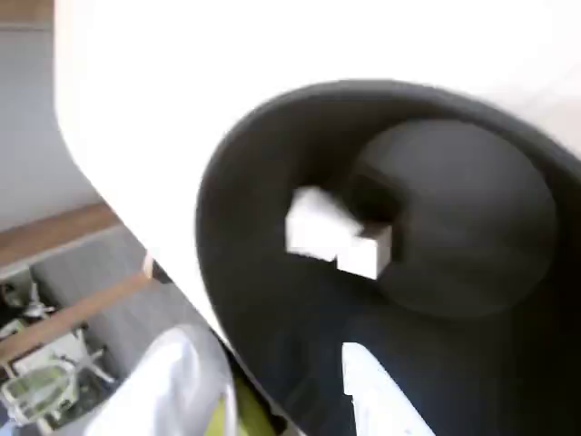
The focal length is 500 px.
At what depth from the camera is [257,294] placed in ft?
0.73

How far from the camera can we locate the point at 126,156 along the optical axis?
37.3cm

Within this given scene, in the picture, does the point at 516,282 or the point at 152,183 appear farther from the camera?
the point at 152,183

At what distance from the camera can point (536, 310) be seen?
20.1cm

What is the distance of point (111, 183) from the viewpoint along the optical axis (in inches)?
15.94

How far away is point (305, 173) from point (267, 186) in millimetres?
23

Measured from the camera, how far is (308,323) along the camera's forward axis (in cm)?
24.4

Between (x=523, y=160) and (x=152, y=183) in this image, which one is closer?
(x=523, y=160)

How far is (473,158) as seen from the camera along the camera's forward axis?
0.653 ft

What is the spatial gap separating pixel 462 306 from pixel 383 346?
0.145 feet

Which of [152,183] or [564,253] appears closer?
[564,253]

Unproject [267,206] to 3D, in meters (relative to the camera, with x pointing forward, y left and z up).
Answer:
(0.209, 0.025, 0.004)

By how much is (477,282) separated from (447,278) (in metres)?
0.02

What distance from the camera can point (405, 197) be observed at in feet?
0.74

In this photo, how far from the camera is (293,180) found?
211 millimetres

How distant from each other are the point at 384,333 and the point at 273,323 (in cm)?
5.7

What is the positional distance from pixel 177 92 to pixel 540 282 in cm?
24.5

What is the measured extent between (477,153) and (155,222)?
270 mm

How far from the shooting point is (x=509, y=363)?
0.20m

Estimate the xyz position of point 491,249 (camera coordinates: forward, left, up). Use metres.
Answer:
(0.210, -0.073, -0.015)

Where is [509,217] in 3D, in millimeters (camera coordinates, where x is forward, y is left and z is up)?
(199, -77, -1)
